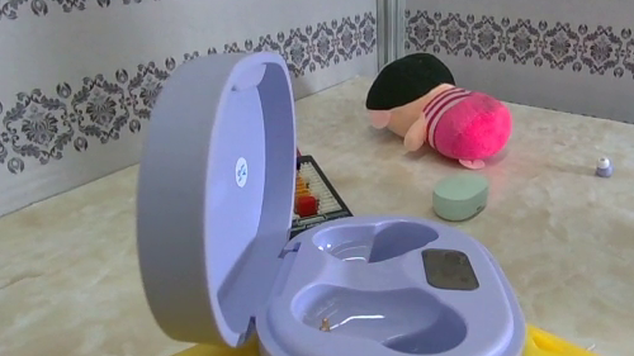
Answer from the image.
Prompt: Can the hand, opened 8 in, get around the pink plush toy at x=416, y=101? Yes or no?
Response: yes

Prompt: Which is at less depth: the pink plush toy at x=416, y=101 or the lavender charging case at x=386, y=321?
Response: The lavender charging case, it seems.

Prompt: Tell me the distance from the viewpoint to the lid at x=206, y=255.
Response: Around 2.2 in.

